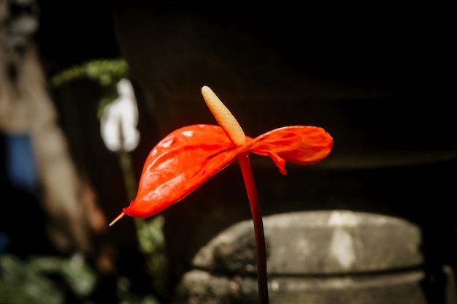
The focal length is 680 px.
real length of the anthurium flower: 12.0 centimeters
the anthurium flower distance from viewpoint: 38.2 centimeters
